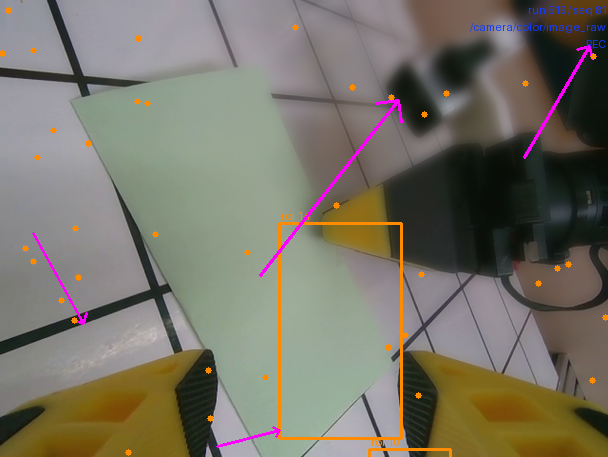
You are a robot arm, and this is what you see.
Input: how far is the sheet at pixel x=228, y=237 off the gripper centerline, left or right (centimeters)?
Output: Left 4.1 cm
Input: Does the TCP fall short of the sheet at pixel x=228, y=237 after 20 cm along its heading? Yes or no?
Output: No
